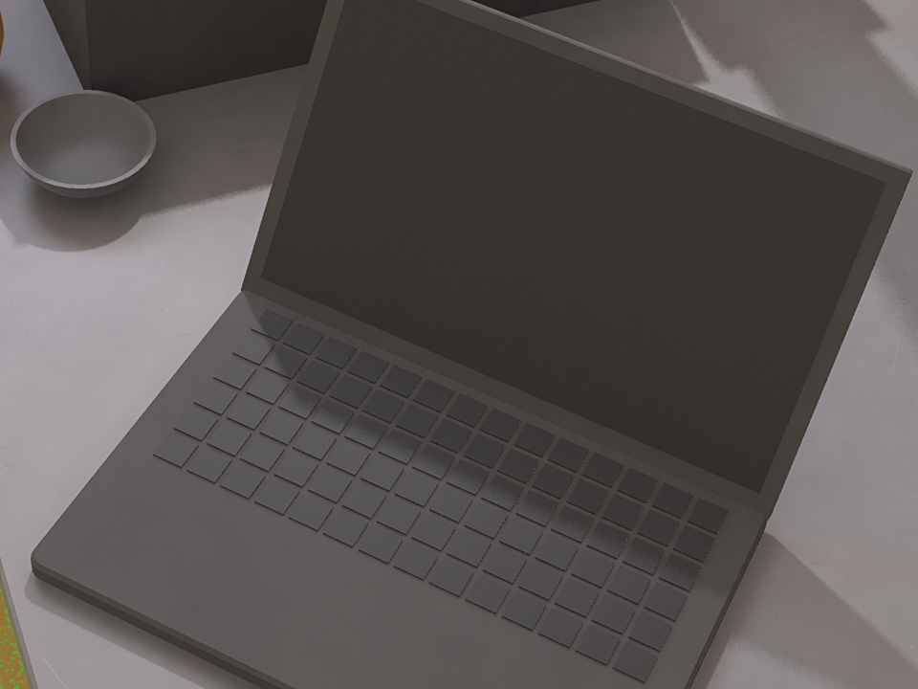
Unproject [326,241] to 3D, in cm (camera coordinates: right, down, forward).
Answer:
(-6.9, -5.4, 97.7)

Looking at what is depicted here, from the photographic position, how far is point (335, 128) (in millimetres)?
962

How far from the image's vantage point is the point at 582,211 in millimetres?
929

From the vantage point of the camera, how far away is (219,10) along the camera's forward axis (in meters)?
1.08

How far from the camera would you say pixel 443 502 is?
91.8 cm

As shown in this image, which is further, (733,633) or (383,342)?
(383,342)

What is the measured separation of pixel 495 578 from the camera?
0.89 metres

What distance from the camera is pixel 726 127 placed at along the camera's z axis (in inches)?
35.32

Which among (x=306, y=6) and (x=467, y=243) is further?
(x=306, y=6)

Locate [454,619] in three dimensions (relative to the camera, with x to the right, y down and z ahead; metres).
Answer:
(-0.002, 0.128, 0.876)

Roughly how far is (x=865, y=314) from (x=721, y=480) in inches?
6.62

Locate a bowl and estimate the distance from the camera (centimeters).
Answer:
[83,143], 107.1 centimeters

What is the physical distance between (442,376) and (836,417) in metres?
0.21

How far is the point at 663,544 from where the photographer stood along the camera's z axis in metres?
0.91

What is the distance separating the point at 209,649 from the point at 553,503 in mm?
184

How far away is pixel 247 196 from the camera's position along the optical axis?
3.481 feet

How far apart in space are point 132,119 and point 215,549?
0.29 metres
